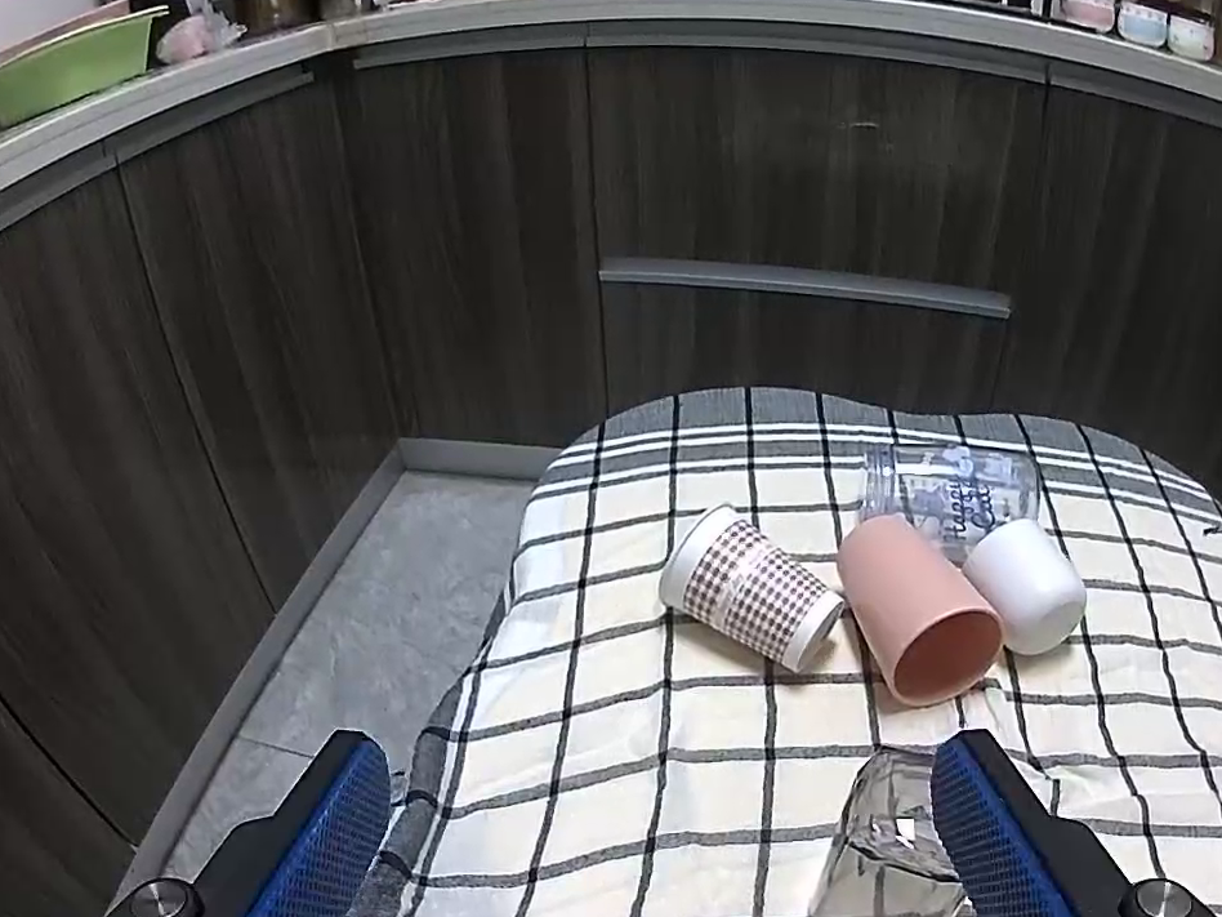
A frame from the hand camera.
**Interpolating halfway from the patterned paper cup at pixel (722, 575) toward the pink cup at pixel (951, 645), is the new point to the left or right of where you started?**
right

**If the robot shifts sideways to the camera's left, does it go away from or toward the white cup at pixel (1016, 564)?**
away from

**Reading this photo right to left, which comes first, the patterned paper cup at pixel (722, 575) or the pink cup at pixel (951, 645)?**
the pink cup

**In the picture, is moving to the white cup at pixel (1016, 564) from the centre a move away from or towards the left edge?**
away from

